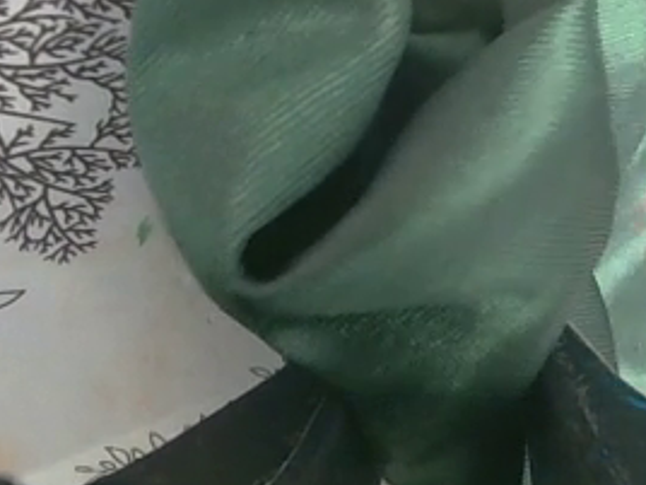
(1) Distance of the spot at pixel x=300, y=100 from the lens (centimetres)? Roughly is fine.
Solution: Around 10 cm
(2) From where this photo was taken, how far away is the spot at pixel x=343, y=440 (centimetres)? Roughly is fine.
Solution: Around 10 cm
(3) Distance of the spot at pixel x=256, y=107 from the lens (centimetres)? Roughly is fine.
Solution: Around 10 cm
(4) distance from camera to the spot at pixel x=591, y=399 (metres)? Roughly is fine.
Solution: Around 0.10 m
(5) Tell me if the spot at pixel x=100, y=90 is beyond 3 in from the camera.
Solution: Yes
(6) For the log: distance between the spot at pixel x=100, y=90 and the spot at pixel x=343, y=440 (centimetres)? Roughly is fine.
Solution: Around 4 cm
